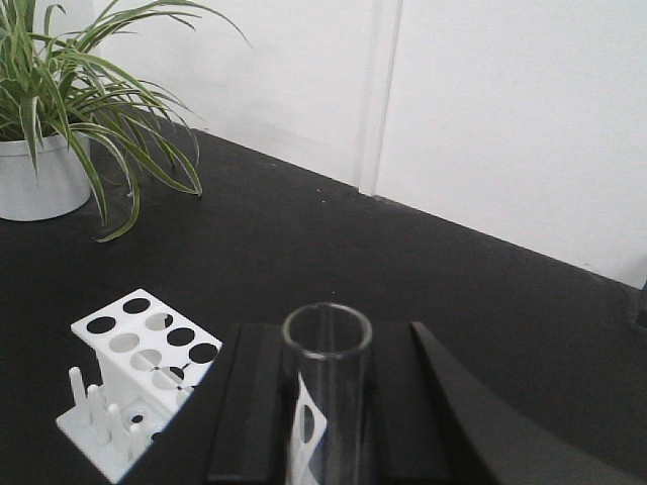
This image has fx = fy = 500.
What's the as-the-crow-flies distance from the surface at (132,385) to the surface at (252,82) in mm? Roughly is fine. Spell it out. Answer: Six hundred sixty-four millimetres.
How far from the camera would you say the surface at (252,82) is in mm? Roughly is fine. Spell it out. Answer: Nine hundred thirty-three millimetres.
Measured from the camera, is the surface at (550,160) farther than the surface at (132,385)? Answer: Yes.
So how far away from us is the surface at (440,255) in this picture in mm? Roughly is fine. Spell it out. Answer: Seven hundred twenty-five millimetres.
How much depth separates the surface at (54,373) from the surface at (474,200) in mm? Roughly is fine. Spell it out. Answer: Two hundred eighty-six millimetres.
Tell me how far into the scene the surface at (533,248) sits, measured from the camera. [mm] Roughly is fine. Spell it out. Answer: Seven hundred fifty-three millimetres.
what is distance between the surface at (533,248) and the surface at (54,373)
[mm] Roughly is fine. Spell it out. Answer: Six hundred forty-three millimetres.
